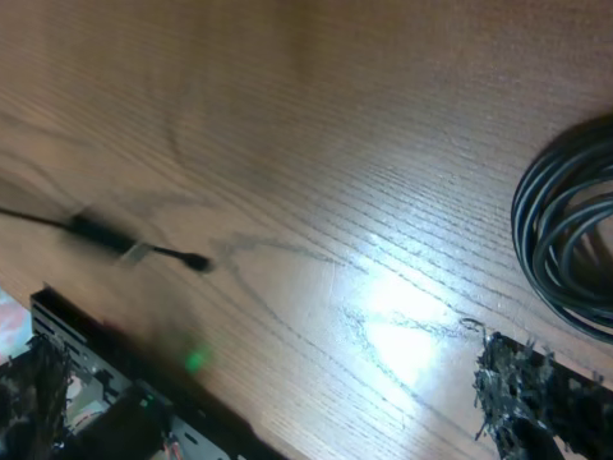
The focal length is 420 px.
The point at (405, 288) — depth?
26.5 centimeters.

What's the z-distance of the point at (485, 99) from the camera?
Estimated at 21.5 centimeters.

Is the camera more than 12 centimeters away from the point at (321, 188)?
Yes

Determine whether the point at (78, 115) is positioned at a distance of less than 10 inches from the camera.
No

